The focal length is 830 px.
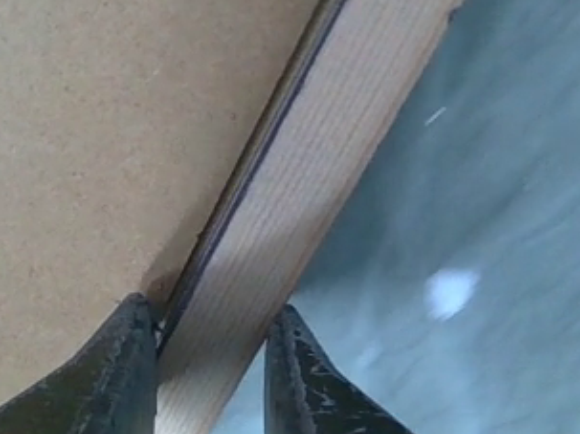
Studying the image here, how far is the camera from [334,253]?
156 millimetres

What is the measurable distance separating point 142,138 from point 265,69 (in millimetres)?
25

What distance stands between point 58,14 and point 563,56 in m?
0.085

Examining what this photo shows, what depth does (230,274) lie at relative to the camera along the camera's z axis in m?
0.136

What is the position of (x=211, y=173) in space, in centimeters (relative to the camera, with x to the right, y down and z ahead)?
(-1.4, -0.8, 14.7)

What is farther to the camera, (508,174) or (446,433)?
(446,433)

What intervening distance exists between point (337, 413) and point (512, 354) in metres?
0.082

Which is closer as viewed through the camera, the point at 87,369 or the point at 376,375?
the point at 87,369

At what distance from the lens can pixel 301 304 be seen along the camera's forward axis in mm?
161

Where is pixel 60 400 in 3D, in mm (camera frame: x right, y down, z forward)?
(-27, 21, 95)

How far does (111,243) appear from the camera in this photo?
0.152 metres

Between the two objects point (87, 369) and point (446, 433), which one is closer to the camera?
point (87, 369)

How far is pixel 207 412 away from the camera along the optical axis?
0.093 m

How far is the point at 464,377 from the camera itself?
167mm

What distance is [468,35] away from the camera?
0.459 ft

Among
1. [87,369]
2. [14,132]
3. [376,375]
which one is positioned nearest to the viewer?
[87,369]

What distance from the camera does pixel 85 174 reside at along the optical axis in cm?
14.6

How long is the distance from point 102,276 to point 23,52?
0.044 meters

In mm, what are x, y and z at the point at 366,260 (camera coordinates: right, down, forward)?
(14, 8, 157)

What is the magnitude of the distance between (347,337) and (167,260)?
0.127ft

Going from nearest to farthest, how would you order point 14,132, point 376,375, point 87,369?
point 87,369, point 14,132, point 376,375

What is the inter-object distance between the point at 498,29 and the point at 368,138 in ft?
0.105

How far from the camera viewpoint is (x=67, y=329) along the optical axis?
15.9cm
